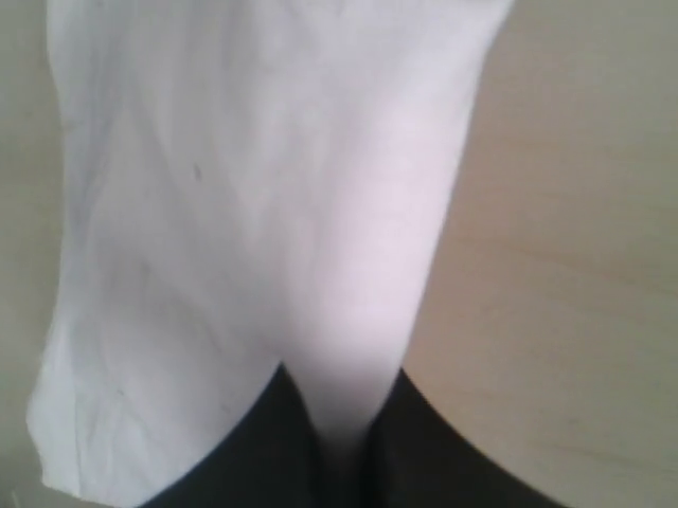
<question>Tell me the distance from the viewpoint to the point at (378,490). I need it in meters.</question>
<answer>0.063 meters.</answer>
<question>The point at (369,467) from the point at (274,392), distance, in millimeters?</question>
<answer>24 millimeters.</answer>
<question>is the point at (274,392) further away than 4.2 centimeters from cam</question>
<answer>Yes.</answer>
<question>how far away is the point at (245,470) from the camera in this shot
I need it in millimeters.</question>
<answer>68 millimeters.</answer>
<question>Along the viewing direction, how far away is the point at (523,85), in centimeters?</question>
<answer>13.4 centimeters.</answer>
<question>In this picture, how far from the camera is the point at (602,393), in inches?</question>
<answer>5.4 inches.</answer>
